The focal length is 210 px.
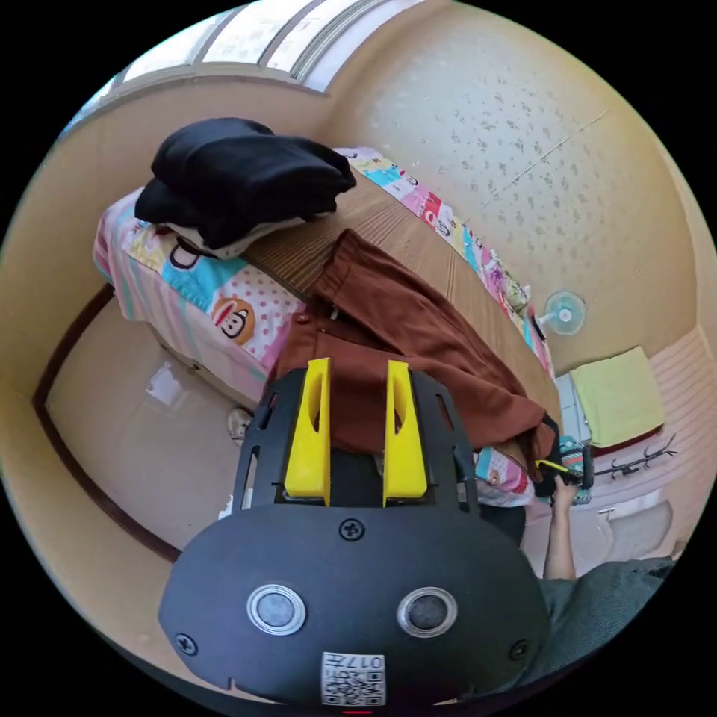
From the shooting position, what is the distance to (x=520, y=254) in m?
1.162

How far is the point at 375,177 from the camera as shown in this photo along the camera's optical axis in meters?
0.750

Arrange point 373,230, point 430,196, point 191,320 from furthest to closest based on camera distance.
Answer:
1. point 430,196
2. point 373,230
3. point 191,320

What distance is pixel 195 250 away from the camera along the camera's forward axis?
0.230 metres

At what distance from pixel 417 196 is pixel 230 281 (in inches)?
46.16

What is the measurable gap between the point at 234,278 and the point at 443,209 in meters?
1.382

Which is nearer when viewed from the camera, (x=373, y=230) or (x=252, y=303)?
(x=252, y=303)

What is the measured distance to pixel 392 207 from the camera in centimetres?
66.5

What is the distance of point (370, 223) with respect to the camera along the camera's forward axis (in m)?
0.525

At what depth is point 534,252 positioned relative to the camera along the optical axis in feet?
3.602

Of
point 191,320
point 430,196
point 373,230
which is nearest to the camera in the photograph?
point 191,320

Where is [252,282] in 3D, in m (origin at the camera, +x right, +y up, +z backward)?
(-0.160, 0.122, -0.271)

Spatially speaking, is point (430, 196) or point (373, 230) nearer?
point (373, 230)

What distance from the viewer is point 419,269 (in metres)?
0.552

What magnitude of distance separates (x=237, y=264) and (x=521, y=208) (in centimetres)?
168.7

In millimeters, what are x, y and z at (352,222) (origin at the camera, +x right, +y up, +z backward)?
(-24, 380, -482)

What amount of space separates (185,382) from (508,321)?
58.19 inches

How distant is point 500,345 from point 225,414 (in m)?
1.079

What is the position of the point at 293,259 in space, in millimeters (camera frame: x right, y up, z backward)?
(-118, 184, -327)

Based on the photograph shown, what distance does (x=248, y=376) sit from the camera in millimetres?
320

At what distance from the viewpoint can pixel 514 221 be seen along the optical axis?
1.012 meters

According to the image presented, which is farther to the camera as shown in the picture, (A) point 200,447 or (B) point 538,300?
(B) point 538,300

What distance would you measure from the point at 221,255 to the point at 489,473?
2.315 ft
